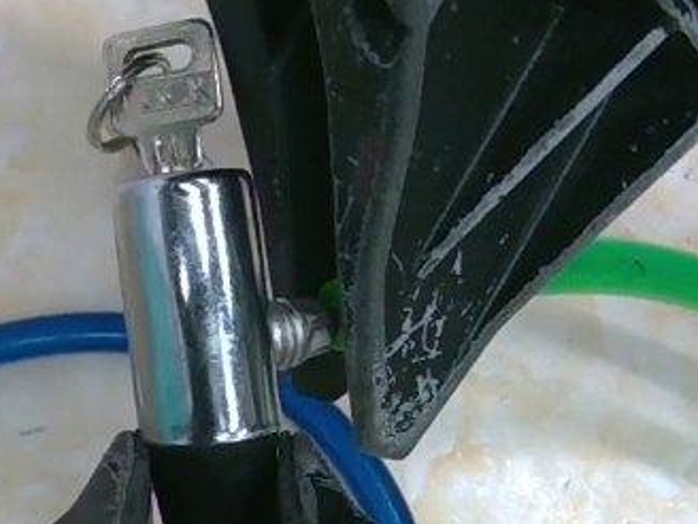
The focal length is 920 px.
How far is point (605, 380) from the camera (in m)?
0.26
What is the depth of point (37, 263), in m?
0.28
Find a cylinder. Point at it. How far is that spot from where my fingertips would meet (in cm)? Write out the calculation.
Where the fingertips would meet: at (221, 458), depth ≈ 14.9 cm
Cylinder: at (184, 216), depth ≈ 13.4 cm
Ahead = object depth - fingertip depth = 13.4 - 14.9 = -1.5 cm
Right of the fingertips ≈ -0.5 cm
Down from the fingertips ≈ -3.7 cm
Straight-line distance = √(ahead² + right² + down²) = √((-1.5)² + (-0.5)² + (-3.7)²) = 4.0 cm
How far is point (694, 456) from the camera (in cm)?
25.6
